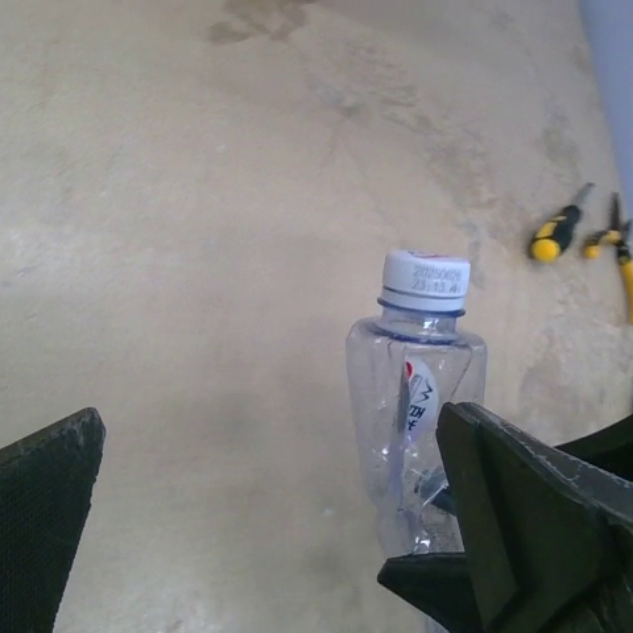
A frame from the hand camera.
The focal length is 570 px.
How long does the cap measure from end to end in m?

0.032 m.

For the cap and the yellow-and-black screwdriver at pixel [551, 238], which is farther from the camera?

The yellow-and-black screwdriver.

Quick check: width of the cap in m?

0.021 m.

How far off is the bottle from whoever took this picture in m?

0.206 m.

